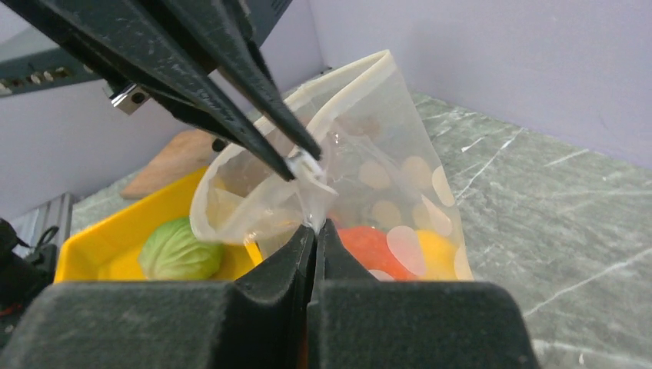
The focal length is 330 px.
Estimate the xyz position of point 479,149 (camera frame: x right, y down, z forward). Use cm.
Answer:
(22.2, -5.0, 50.0)

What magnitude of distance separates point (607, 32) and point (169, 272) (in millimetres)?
557

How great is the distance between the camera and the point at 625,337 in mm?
275

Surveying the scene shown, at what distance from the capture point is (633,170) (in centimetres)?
39.7

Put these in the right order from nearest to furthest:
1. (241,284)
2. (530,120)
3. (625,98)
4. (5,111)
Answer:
1. (241,284)
2. (625,98)
3. (530,120)
4. (5,111)

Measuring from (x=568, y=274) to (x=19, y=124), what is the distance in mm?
940

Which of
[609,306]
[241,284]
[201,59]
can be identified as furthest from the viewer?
[609,306]

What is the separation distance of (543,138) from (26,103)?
92.5 cm

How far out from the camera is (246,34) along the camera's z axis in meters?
0.164

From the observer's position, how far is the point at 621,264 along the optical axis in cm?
32.0

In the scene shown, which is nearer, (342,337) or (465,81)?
(342,337)

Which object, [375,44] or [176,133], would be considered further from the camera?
[176,133]

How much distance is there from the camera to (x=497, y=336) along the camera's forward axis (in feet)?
0.098

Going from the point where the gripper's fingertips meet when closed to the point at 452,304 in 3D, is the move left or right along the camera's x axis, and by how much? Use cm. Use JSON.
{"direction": "right", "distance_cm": 1.7}

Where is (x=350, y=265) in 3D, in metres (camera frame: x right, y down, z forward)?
(0.005, 0.022, 0.089)

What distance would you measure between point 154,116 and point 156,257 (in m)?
0.506

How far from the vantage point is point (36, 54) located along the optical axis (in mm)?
367

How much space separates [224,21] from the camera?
0.115 metres

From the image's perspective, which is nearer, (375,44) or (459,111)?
(459,111)

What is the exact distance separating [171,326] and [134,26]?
111 millimetres

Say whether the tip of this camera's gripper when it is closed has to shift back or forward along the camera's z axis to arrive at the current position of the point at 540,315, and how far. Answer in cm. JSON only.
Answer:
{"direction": "forward", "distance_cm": 15.6}

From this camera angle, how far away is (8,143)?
2.165ft

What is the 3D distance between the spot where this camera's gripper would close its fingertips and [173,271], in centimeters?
30.5

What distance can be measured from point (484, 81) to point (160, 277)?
54.2cm

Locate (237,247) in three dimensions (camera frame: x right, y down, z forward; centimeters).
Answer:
(-13.2, 8.9, 46.3)

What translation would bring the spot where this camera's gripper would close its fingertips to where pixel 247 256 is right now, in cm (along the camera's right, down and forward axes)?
(-10.8, 8.0, 29.8)

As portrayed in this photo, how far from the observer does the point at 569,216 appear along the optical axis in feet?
1.226
